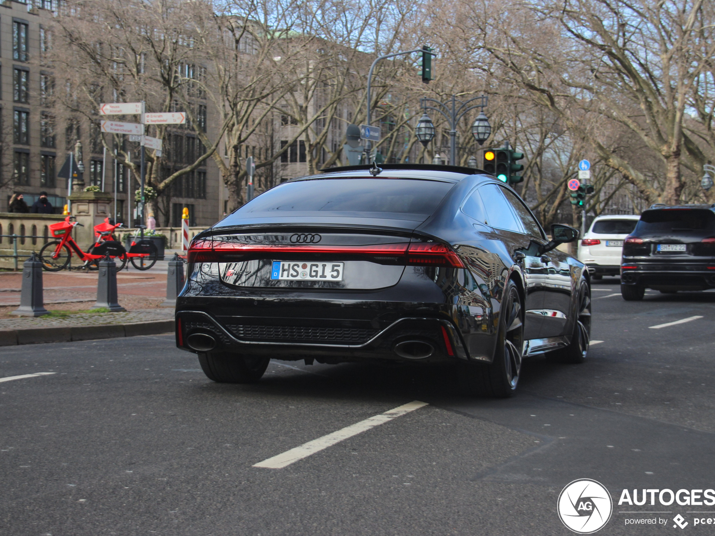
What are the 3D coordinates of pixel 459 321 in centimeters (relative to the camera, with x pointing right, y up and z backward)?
(57, -30, -513)

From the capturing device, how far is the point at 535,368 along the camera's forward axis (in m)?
7.64

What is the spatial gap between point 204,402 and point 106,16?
34920 mm

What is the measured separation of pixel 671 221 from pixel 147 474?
1370 centimetres

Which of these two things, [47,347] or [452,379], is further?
[47,347]

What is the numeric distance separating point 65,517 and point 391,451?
1.60 metres

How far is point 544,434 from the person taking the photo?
190 inches

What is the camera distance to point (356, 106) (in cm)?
4863

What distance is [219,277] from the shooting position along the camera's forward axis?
5454mm

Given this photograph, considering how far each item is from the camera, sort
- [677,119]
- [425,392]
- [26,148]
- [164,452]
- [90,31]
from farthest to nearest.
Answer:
[26,148] → [90,31] → [677,119] → [425,392] → [164,452]

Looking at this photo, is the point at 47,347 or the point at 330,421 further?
the point at 47,347

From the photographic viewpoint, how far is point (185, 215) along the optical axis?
46.9m

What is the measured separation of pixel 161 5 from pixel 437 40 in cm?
1368

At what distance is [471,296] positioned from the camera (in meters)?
5.21

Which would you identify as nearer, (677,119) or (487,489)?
(487,489)

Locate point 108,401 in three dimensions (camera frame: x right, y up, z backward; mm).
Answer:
(-1503, -804, -5548)

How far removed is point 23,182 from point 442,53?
4567cm

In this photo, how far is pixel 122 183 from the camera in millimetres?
74510

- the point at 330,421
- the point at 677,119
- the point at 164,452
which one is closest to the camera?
the point at 164,452

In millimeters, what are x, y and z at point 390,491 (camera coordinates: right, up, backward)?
(131, -897, -3687)

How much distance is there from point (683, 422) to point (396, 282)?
186cm

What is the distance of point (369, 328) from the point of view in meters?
5.12

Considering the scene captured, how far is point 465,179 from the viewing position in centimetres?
607
